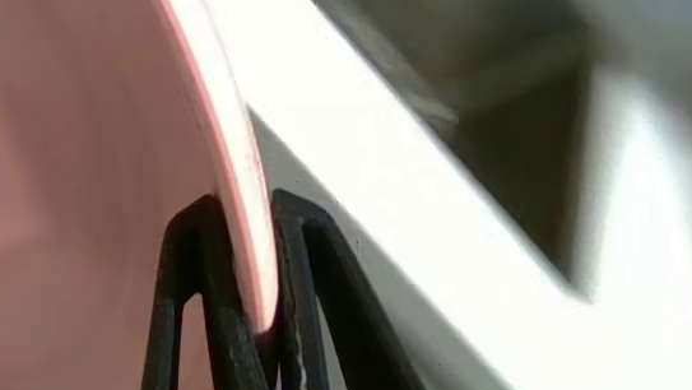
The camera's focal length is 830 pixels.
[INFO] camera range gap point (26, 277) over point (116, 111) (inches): 1.1
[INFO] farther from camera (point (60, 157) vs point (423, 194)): point (423, 194)
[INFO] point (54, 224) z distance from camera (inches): 6.7
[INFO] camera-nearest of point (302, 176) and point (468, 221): point (302, 176)
